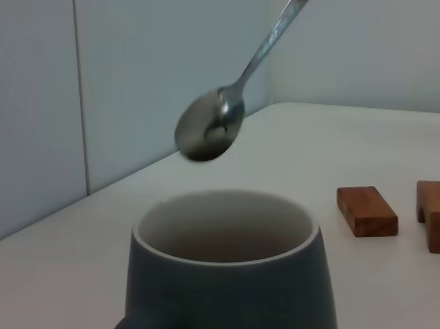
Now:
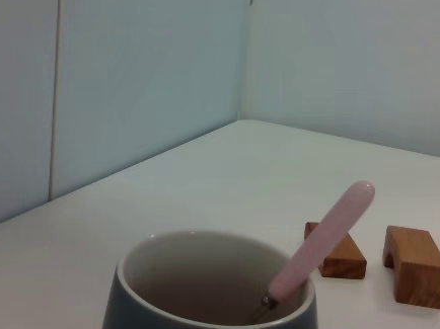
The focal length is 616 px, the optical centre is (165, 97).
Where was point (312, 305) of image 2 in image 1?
[318, 238]
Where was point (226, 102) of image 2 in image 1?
[255, 89]
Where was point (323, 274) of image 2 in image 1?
[356, 235]
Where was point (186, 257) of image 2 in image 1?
[201, 216]
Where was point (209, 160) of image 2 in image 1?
[241, 144]
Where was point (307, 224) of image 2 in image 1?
[338, 190]
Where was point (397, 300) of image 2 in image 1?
[431, 251]
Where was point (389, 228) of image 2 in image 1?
[419, 183]
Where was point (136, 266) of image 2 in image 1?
[152, 226]
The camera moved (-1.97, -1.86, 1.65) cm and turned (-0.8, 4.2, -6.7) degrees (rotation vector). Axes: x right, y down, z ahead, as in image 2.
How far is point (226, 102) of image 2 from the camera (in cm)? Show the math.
Same point in image 1: (255, 89)
Lens distortion: small
Without the rotation = (255, 89) rotated by (0.8, -4.2, 6.7) degrees = (210, 88)
Disparity in x = 210 − 226 = -16 px
Pixels from centre = 210 − 165 = 45 px
Depth = (focal length × move right − pixels from centre × move ahead) ÷ disparity = (616 × (-1.97) − 45 × 1.65) ÷ (-16) = (-1213.52 − 74.25) ÷ (-16) = -1287.77 ÷ (-16) = 80.5 cm
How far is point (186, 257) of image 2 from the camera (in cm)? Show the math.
Same point in image 1: (201, 216)
Lens distortion: small
Without the rotation = (201, 216) rotated by (0.8, -4.2, 6.7) degrees = (142, 208)
Disparity in y = 208 − 257 = -49 px
Pixels from centre = 208 − 97 = 111 px
Depth = (focal length × move down − pixels from centre × move ahead) ÷ disparity = (616 × (-1.86) − 111 × 1.65) ÷ (-49) = (-1145.76 − 183.15) ÷ (-49) = -1328.91 ÷ (-49) = 27.1 cm
